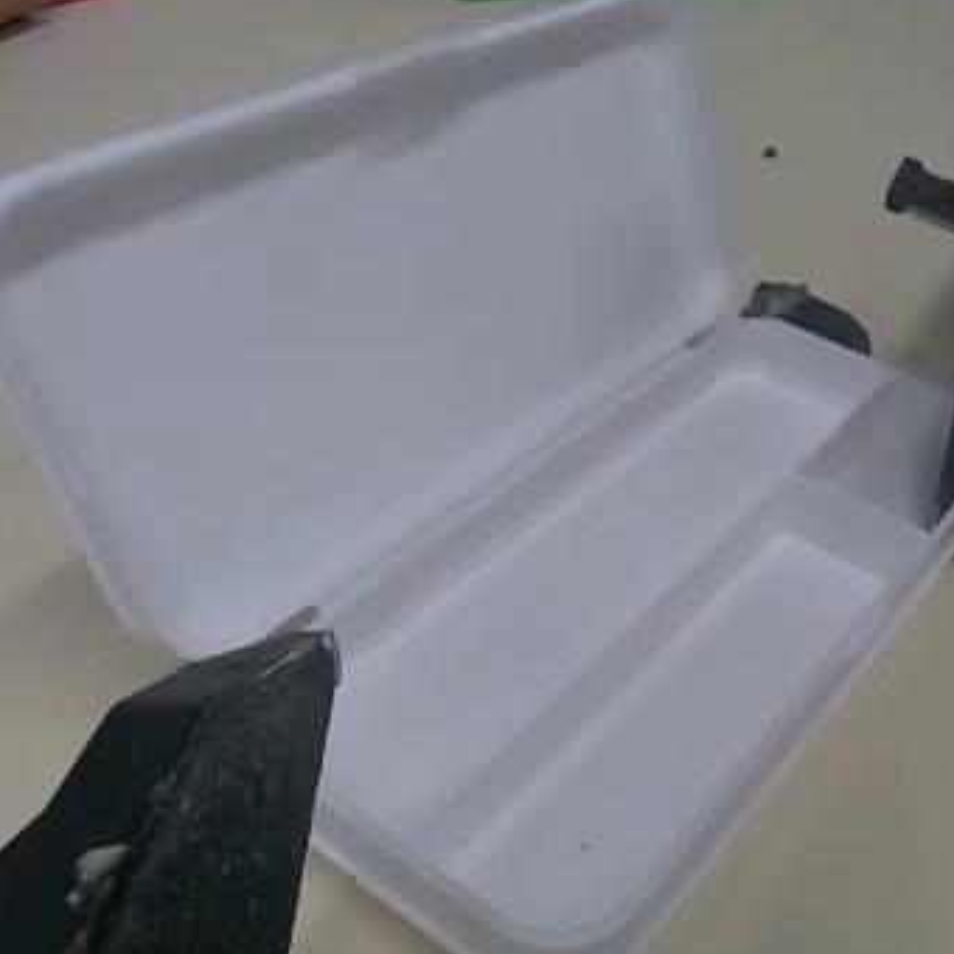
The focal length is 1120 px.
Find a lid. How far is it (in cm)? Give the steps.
Pixel: (279, 324)
Endpoints: (297, 86), (435, 531)
Size in pixels = sqrt((435 - 297)^2 + (531 - 86)^2) = 466 px
Physical size ≈ 9.4 cm
Distance = focal length * physical size / size in pixels = 1120 * 9.4 / 466 = 22.6 cm
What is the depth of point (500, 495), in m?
0.257
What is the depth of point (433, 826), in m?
0.207
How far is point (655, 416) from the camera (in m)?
0.294
